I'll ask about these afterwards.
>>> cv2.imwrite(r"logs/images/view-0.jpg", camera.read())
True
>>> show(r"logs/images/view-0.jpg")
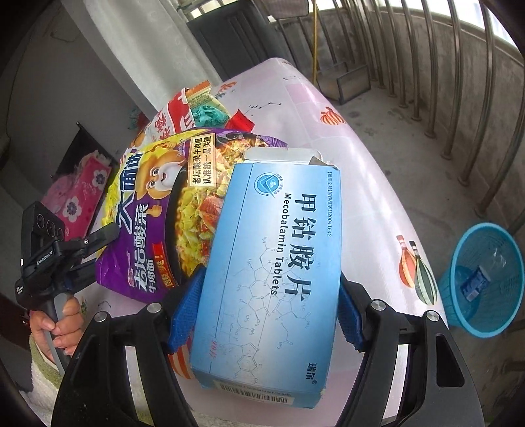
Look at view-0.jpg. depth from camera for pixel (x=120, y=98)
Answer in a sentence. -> The distance between the lens and pixel (x=120, y=98) is 1172 millimetres.
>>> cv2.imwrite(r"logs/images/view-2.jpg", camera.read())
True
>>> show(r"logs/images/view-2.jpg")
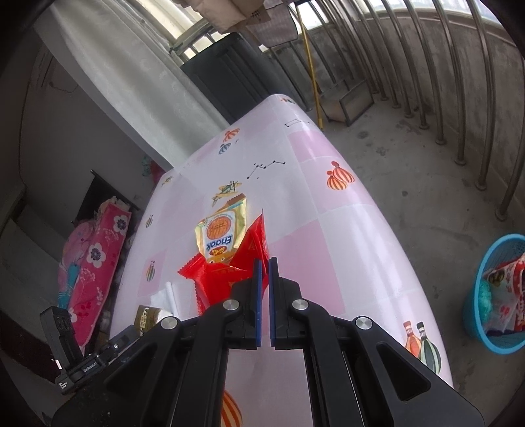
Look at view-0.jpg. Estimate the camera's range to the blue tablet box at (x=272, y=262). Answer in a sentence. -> The range from the camera to the blue tablet box at (x=272, y=262) is 94 millimetres.
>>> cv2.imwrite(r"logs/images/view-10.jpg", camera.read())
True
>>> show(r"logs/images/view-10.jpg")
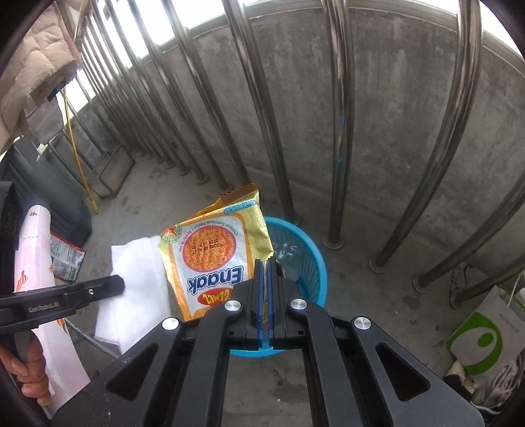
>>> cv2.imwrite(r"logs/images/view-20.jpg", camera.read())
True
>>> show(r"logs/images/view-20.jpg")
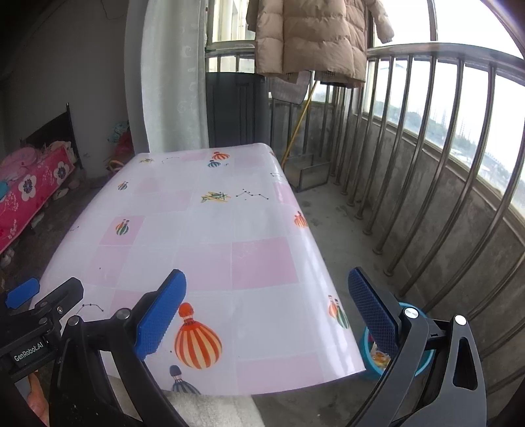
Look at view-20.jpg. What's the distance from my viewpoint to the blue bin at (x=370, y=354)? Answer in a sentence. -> The depth of the blue bin at (x=370, y=354) is 382 millimetres.
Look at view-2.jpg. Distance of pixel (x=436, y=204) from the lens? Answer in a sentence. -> The picture puts pixel (x=436, y=204) at a depth of 505 millimetres.
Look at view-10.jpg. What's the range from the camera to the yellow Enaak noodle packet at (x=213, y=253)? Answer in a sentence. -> Relative to the camera, the yellow Enaak noodle packet at (x=213, y=253) sits at a depth of 129 millimetres.
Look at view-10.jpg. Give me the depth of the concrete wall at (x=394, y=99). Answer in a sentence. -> The depth of the concrete wall at (x=394, y=99) is 275 millimetres.
